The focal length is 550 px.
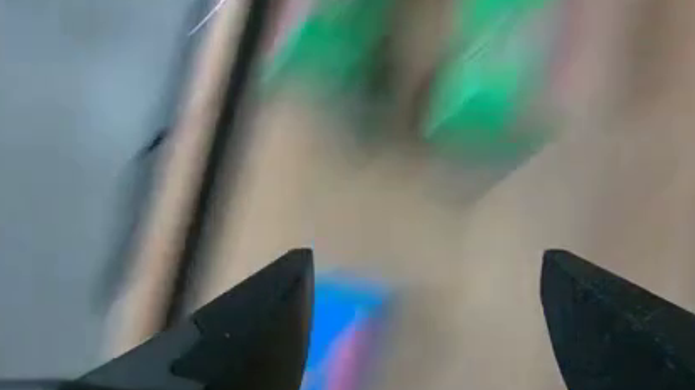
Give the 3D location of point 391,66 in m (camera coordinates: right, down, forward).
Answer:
(0.027, -0.078, 0.327)

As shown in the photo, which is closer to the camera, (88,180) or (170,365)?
(170,365)

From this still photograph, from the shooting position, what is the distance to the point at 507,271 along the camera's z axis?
0.306 meters

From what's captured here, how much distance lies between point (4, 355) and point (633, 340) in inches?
62.32

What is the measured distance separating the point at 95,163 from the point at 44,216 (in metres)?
0.175

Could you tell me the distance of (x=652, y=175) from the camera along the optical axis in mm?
342

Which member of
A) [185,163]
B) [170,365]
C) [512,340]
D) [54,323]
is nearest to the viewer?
[170,365]

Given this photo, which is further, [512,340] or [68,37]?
[68,37]

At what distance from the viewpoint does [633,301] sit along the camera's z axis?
79mm

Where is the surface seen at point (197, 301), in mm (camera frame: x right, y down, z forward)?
(-93, 66, 349)

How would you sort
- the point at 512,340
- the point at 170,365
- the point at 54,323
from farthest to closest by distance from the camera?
the point at 54,323 > the point at 512,340 > the point at 170,365

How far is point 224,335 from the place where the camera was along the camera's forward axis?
70mm

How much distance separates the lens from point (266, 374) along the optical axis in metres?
0.077

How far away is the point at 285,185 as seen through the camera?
331 mm

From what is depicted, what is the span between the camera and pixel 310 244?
326 millimetres

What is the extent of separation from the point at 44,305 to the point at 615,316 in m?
1.501

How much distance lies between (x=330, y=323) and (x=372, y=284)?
32 mm

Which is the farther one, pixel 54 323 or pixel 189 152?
pixel 54 323

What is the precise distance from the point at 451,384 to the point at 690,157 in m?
0.214

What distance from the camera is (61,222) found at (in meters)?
1.361

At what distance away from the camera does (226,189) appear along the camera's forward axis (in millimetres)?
351

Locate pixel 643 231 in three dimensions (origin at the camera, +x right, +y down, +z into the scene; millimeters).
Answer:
(192, 24, 340)

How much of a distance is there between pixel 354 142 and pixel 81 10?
1.337 m
